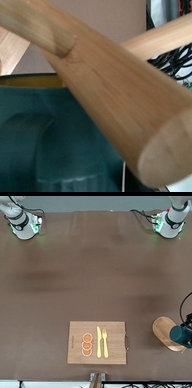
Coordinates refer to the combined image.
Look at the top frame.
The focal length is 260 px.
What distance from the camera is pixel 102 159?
0.113 m

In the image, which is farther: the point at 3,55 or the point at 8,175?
the point at 3,55

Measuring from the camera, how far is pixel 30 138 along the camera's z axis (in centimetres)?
9.4

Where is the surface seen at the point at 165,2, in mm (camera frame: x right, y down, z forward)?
(106, -144, 399)

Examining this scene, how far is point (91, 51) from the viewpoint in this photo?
8.4 centimetres

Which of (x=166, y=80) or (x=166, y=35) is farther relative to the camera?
(x=166, y=35)

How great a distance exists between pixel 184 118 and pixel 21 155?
0.059m

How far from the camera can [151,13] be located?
0.402m

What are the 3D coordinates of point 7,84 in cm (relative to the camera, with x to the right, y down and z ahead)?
(-4.6, -0.6, 12.6)

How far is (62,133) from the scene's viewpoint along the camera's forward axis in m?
0.102

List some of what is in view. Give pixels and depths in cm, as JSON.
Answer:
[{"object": "cup", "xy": [45, 143], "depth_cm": 10.2}, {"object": "thick wooden post", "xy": [116, 90], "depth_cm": 6.8}]

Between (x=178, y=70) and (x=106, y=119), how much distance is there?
0.435m

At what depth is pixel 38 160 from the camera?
102mm

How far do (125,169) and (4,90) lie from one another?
0.086 m

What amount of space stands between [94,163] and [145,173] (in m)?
0.052

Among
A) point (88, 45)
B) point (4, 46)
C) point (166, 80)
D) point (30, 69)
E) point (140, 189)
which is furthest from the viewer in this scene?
point (30, 69)

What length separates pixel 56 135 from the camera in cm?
10.2

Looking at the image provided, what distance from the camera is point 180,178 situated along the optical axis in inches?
2.66
